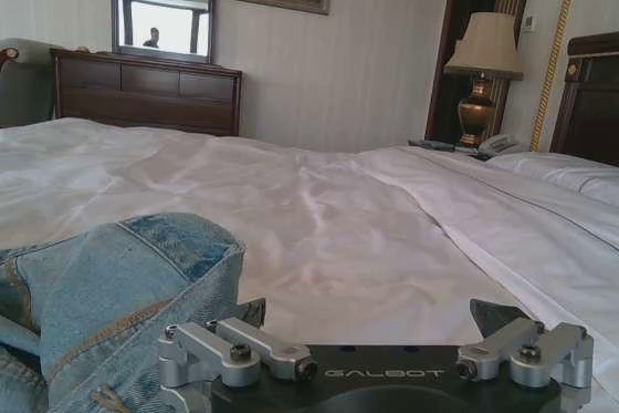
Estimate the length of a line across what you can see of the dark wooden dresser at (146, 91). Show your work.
Actual size: about 111.0 cm
Edge pixels: (56, 83), (239, 101)
Size in pixels = sqrt((239 - 56)^2 + (101 - 83)^2) = 184 px
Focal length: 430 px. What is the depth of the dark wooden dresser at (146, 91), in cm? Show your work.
Depth = focal length * actual size / size in pixels = 430 * 111.0 / 184 = 259.4 cm
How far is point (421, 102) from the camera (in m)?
3.61
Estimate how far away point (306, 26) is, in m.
3.28
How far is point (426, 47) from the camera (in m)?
3.50
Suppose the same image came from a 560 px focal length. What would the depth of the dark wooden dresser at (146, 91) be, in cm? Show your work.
Depth = focal length * actual size / size in pixels = 560 * 111.0 / 184 = 337.8 cm
